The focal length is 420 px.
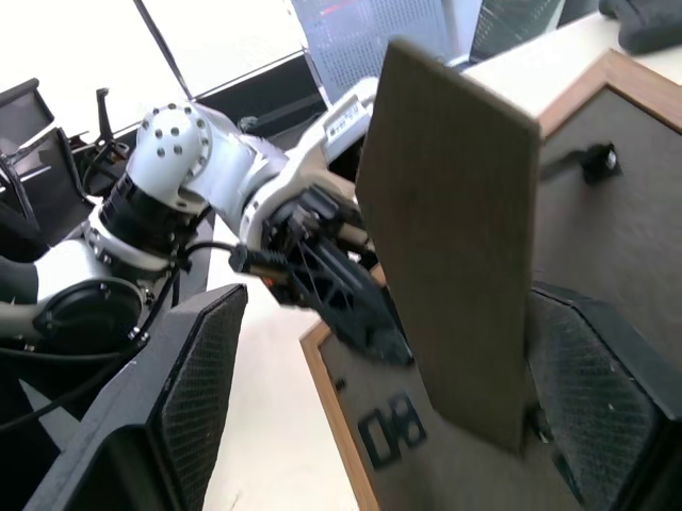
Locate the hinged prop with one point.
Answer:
(453, 224)

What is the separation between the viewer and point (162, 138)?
0.244 metres

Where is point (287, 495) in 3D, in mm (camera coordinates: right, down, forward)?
(-31, 154, 266)

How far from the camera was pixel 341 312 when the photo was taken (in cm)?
17.8

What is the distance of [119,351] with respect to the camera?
30.6 cm

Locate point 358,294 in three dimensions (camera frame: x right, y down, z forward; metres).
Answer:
(0.009, 0.016, 0.168)

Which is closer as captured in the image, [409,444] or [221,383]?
[221,383]

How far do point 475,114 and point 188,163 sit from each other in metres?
0.207

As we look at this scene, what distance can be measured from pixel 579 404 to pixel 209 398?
0.216 feet

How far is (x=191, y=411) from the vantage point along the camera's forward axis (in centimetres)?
6.7

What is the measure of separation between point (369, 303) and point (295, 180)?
0.240 ft

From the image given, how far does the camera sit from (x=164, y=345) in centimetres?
7.1

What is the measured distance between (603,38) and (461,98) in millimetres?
523

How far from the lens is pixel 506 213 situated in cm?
8.3

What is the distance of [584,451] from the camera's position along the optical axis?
0.238ft

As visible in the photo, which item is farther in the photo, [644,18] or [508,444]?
[644,18]

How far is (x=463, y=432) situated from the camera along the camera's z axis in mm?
158

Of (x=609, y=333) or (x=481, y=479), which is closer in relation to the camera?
(x=609, y=333)
